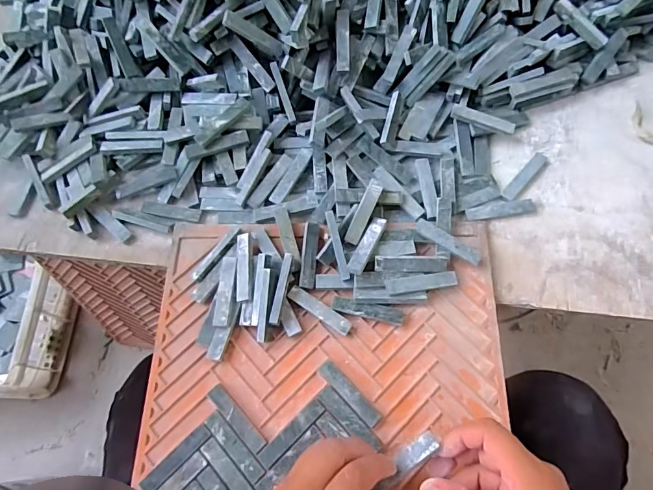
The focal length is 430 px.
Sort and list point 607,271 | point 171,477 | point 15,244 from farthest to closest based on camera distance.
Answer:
point 15,244 > point 607,271 > point 171,477

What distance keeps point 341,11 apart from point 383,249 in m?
0.238

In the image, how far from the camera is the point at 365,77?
1.453ft

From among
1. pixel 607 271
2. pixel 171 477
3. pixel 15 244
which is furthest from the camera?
pixel 15 244

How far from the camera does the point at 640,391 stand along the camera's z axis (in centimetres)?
73.5

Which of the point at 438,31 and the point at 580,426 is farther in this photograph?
the point at 438,31

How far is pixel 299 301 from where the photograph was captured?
1.247 ft

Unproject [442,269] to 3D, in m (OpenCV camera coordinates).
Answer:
(0.102, 0.021, 0.376)

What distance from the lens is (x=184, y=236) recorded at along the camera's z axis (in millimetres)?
417

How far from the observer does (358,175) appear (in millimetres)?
414

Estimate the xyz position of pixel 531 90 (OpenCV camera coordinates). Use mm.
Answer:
(201, -151, 417)

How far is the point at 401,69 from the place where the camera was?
0.425 metres

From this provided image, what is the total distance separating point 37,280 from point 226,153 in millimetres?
475

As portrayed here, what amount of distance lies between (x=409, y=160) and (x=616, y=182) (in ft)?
0.638

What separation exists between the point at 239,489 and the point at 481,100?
418mm

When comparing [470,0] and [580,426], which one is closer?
[580,426]

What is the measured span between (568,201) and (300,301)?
267mm

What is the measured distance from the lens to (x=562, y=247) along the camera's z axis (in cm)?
38.7

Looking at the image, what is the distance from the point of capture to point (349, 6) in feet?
1.377

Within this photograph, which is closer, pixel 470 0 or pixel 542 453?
pixel 542 453

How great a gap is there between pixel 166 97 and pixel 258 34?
11.5cm

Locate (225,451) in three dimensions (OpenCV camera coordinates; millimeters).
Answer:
(-81, 165, 344)

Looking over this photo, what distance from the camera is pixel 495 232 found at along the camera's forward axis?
399 millimetres
